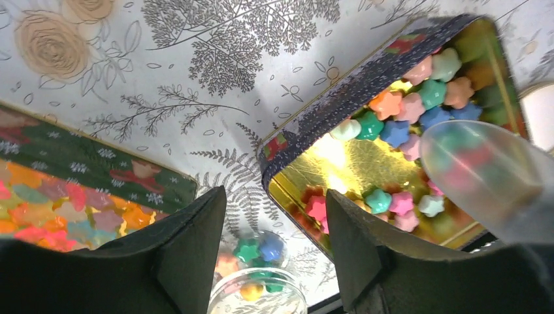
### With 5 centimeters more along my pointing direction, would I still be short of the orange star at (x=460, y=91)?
yes

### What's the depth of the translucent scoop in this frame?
Estimated at 16.3 centimeters.

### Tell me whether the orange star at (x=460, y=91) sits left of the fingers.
no

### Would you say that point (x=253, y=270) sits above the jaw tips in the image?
No.

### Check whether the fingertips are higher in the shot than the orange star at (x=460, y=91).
No.

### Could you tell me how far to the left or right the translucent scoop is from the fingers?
It's 12.7 centimeters to the right.

